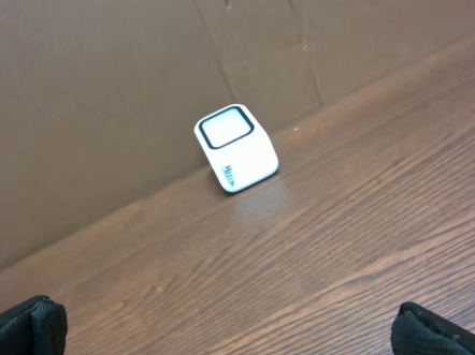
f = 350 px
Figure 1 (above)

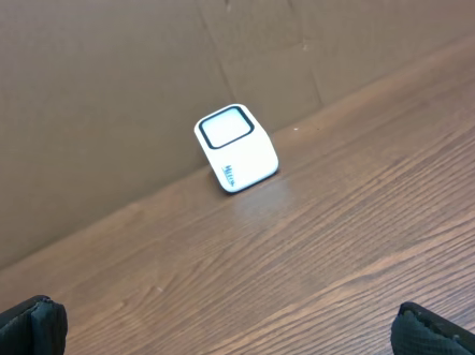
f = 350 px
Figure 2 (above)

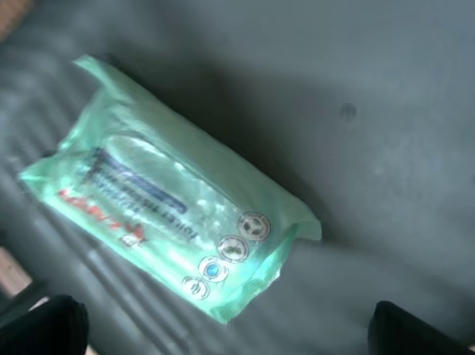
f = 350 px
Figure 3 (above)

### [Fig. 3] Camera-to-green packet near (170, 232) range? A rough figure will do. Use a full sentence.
Seen from the camera, the green packet near (170, 232) lies at a depth of 16 cm.

